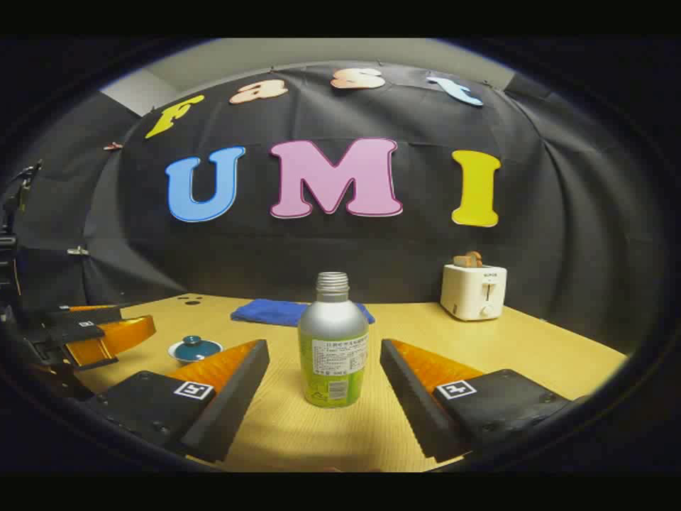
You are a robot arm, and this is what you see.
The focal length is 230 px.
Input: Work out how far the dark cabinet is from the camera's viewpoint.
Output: not in the image
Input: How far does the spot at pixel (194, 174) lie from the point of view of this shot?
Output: ~63.5 cm
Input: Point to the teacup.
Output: (194, 348)
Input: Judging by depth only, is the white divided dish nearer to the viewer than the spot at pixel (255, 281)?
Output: no white divided dish in this image
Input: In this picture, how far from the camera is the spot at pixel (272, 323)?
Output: ~49.6 cm
